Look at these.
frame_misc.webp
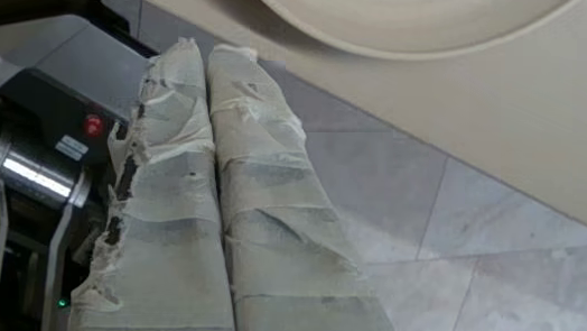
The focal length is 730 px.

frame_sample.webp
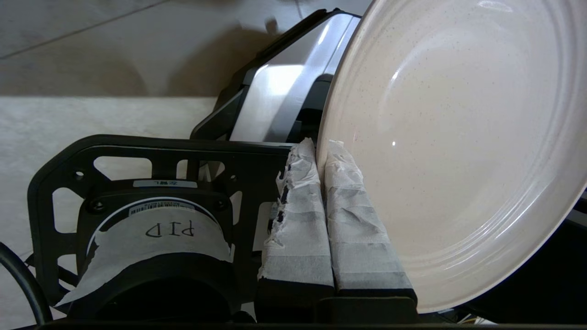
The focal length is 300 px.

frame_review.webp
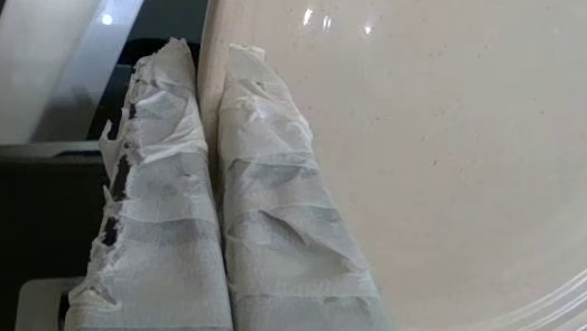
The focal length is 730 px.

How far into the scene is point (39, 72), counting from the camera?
About 0.46 m
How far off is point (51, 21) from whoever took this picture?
About 0.45 m
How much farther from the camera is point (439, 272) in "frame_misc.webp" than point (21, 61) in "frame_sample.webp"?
1.33 m
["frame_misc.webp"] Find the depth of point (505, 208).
About 1.82 m
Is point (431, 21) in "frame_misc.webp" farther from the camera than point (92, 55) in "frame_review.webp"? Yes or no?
No
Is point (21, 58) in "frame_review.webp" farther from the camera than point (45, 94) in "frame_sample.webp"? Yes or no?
No
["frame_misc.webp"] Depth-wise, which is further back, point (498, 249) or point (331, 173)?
Point (498, 249)
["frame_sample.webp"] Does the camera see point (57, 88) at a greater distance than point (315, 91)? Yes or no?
Yes
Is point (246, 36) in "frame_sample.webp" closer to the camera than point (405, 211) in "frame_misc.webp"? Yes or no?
Yes
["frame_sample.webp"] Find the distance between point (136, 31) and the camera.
About 0.55 m
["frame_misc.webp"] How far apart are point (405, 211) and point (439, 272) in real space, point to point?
About 0.23 m
